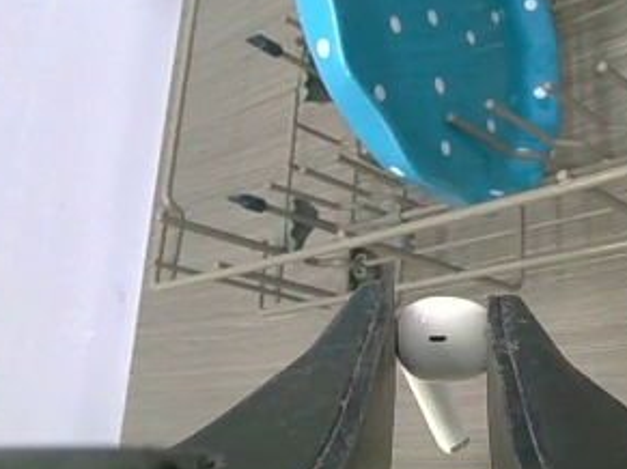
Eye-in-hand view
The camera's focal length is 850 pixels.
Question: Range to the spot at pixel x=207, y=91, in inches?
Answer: Looks like 31 inches.

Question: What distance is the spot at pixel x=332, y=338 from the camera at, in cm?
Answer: Maybe 12 centimetres.

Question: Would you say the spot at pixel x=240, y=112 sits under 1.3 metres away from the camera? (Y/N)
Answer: Y

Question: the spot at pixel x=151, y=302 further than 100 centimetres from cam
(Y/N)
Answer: N

